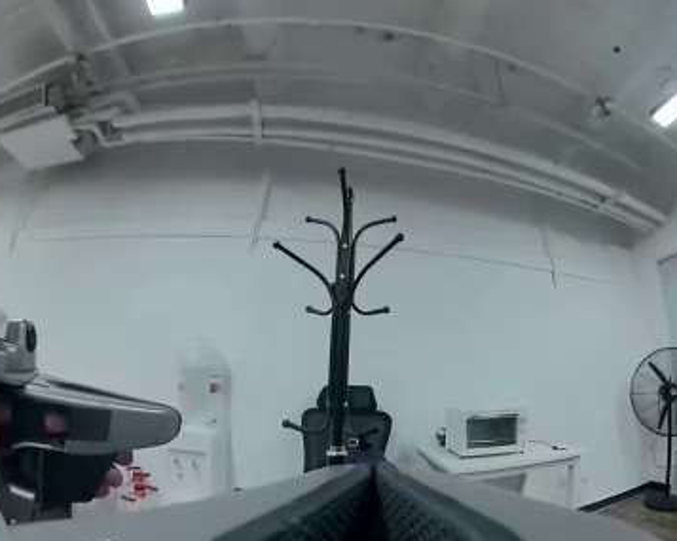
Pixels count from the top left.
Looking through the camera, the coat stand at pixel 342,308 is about 78.3 cm away.
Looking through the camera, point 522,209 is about 241.0 cm away.
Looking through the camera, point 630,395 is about 160.2 cm away.
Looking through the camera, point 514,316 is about 199.4 cm away.
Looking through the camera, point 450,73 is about 230.3 cm away.
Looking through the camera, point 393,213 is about 230.6 cm away.
